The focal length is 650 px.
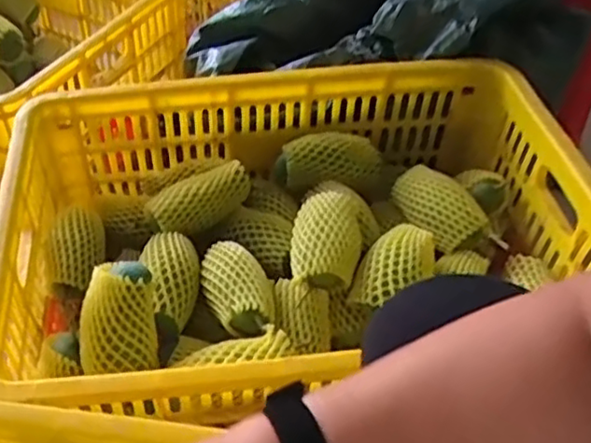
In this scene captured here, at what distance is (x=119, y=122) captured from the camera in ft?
2.733

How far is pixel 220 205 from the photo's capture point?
0.791 m

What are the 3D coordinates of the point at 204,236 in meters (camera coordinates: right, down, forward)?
(-0.110, 0.018, 0.785)

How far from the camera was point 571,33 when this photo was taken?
40.89 inches

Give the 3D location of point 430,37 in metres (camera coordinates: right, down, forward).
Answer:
(0.177, -0.244, 0.911)

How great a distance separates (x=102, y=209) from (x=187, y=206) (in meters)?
0.131

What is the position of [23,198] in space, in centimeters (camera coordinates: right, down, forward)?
(-29.9, -2.6, 69.3)

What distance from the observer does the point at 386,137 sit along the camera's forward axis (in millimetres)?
946

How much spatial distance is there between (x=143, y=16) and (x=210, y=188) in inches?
14.29

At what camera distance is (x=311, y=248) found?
701mm

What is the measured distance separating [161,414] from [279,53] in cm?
58.0

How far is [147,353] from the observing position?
0.623 m

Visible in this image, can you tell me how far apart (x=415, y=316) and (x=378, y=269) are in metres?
0.196

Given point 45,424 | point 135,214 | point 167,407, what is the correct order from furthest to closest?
point 135,214 > point 167,407 > point 45,424

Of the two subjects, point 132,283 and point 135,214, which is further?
point 135,214

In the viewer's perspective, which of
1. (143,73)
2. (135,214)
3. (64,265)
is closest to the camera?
(64,265)

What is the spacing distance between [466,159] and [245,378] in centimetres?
55.5

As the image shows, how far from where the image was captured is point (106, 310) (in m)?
0.606

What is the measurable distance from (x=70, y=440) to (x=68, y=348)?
164mm

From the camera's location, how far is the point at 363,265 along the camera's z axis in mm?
721

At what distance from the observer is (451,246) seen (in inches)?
30.74

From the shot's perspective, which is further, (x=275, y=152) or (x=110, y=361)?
(x=275, y=152)

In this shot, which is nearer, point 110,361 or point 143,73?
point 110,361
